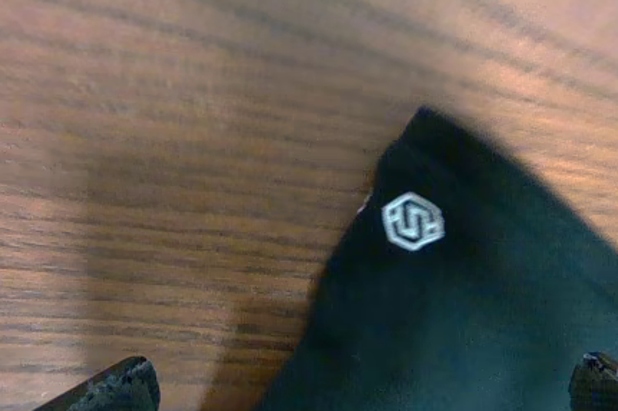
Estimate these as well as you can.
| TCP line-up move for the white logo at (412, 215) | 0.6 inches to the right, 0.2 inches up |
| depth at the black fabric at (456, 324) | 6.1 inches |
| lateral gap from the fingertips to the black fabric at (456, 324) | 1.2 inches to the right |
| end effector to the white logo at (412, 215) axial | 2.7 inches |
